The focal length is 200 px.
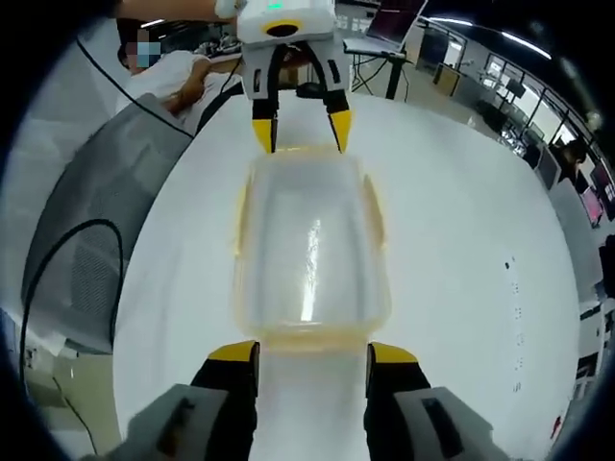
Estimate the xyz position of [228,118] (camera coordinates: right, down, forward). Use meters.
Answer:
(-0.184, -0.291, 0.369)

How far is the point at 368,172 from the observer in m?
0.279

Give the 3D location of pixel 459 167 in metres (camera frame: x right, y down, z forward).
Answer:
(0.307, -0.159, 0.305)

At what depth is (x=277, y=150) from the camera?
30.1cm

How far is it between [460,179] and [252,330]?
1.364ft

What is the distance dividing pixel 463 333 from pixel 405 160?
0.281m

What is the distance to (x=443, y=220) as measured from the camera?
0.798ft

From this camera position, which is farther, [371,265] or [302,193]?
[302,193]

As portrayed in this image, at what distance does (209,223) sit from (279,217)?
0.091 meters

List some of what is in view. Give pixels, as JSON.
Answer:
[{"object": "chair", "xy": [101, 182]}]

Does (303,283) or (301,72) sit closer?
(303,283)

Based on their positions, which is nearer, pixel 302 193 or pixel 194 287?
pixel 194 287

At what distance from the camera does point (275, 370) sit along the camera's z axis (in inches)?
6.48

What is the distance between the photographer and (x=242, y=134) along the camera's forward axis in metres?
0.329

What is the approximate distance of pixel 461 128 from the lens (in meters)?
0.404

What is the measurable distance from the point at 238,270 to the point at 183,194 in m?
0.168

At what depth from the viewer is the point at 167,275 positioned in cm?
20.5

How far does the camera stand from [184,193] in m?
0.264
